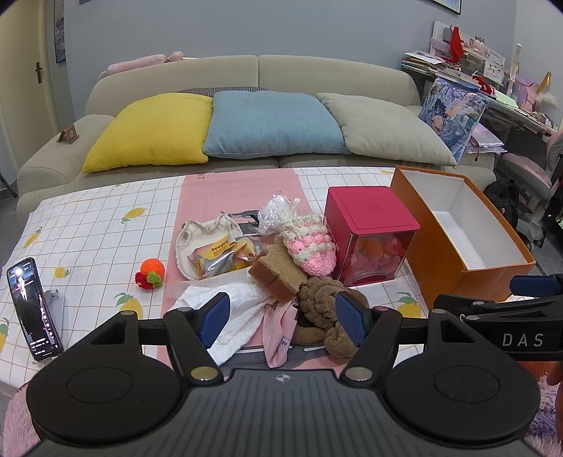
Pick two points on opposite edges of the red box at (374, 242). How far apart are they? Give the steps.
Physical size ≈ 15.8 cm
Endpoints: (367, 186), (380, 281)
Size in the image = √((380 - 367)² + (281 - 186)²) = 96 px
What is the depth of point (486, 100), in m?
0.670
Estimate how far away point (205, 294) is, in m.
0.311
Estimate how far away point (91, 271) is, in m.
0.391
